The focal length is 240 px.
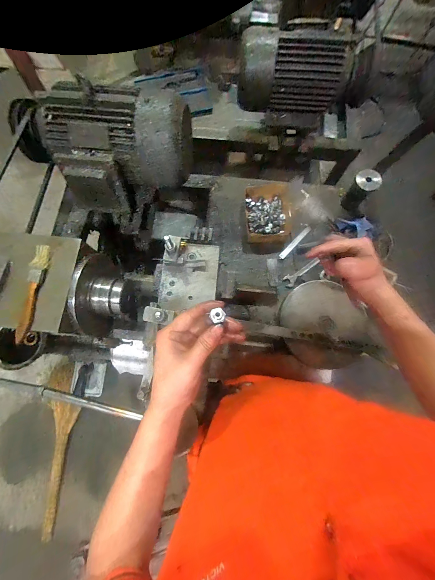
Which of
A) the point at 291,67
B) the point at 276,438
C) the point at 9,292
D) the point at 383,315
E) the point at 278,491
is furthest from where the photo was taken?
the point at 291,67

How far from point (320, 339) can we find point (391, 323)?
6.67 inches

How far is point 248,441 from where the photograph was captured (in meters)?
0.274

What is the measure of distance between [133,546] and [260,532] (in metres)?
0.162

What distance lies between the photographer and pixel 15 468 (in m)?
1.219

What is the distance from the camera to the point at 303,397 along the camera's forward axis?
13.24 inches

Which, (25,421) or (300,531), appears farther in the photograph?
(25,421)

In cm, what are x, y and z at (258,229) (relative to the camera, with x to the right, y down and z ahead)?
(11.9, -17.5, 69.1)

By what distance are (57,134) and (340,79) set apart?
67.9 cm

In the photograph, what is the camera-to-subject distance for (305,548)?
15.7cm

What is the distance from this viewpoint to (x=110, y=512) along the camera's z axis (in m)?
0.255

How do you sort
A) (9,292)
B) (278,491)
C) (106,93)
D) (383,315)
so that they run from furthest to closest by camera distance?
1. (106,93)
2. (9,292)
3. (383,315)
4. (278,491)

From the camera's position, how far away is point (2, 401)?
1331mm

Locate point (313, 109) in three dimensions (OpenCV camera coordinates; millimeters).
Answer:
(269, -505, 664)

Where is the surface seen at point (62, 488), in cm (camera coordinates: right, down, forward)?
(-78.0, 99.7, 119.7)

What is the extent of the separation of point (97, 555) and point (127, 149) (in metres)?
0.620

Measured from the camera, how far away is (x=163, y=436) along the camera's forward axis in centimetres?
25.9

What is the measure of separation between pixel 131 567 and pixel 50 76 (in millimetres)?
991

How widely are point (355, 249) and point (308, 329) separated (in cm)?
22.2

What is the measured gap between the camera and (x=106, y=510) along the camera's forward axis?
25.9 cm

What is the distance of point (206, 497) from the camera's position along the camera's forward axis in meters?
0.235

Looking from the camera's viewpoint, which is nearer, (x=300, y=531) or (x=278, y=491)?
(x=300, y=531)
